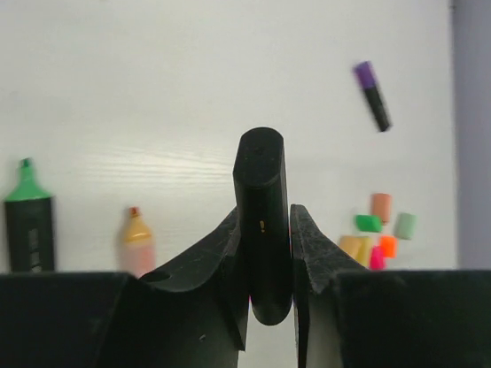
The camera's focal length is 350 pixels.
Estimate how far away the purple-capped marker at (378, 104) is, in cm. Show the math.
Physical size ≈ 10.4 cm
Edge pixels: (361, 63), (388, 128)
Size in pixels = √((388 - 361)² + (128 - 63)²) = 70 px
Distance from the camera = focal length × physical size / size in pixels = 350 × 10.4 / 70 = 52.0 cm
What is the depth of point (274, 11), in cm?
39.1
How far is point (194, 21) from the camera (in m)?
0.324
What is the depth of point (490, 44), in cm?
72.3
